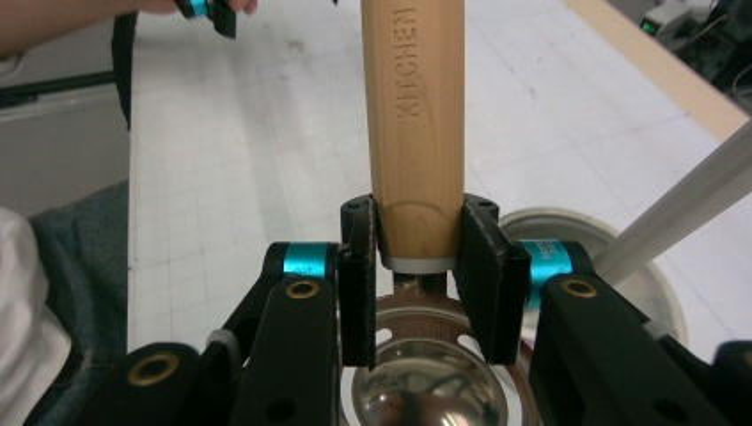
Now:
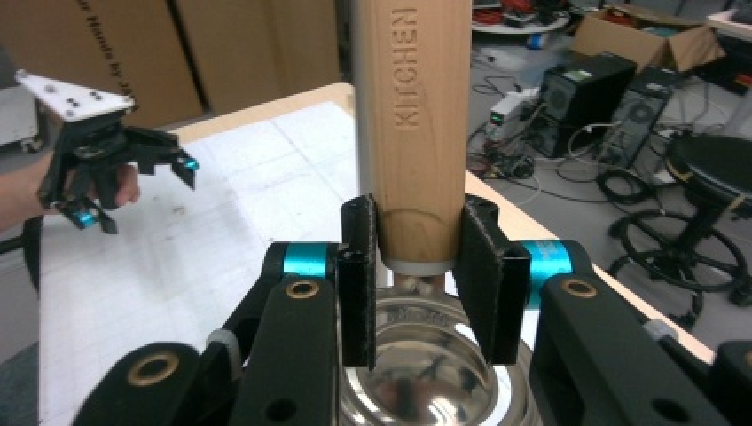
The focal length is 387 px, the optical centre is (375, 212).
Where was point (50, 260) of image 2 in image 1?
[142, 77]
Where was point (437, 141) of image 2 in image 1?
moved
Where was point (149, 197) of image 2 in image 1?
[260, 23]
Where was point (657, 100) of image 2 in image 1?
out of view
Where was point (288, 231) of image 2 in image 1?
hidden
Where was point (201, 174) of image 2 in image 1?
[323, 6]
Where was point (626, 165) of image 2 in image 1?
out of view
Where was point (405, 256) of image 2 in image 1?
moved
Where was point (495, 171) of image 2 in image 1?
hidden
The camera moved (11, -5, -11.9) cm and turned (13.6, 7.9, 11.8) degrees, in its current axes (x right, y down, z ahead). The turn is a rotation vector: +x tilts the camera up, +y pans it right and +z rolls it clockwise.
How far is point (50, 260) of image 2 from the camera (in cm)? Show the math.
Match in image 1: (142, 77)
Lens distortion: small
With the camera's turn undone = (142, 77) rotated by (-13.6, -7.9, -11.8) degrees = (59, 223)
Parallax in y = 223 - 260 = -37 px
Pixels from centre = 223 - 212 = 11 px
Depth = (focal length * move down - pixels from centre * move ahead) / parallax = (387 * (-5) - 11 * (-11.9)) / (-37) = (-1935 - (-130.9)) / (-37) = -1804.1 / (-37) = 48.8 cm
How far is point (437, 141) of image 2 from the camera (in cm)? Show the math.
Match in image 1: it moved, so can't triangulate
Depth: about 9.3 cm
